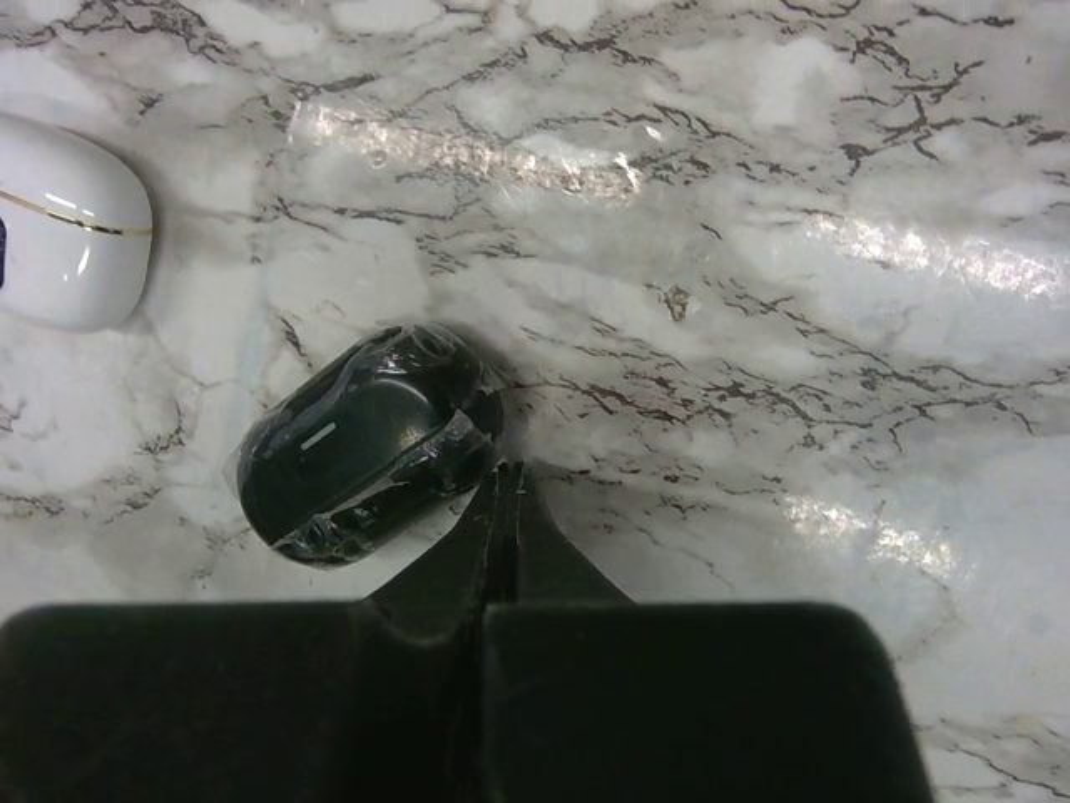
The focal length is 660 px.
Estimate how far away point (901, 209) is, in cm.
12.3
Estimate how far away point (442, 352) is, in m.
0.134
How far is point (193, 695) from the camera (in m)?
0.031
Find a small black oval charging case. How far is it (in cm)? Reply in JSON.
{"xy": [392, 430], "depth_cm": 13.1}
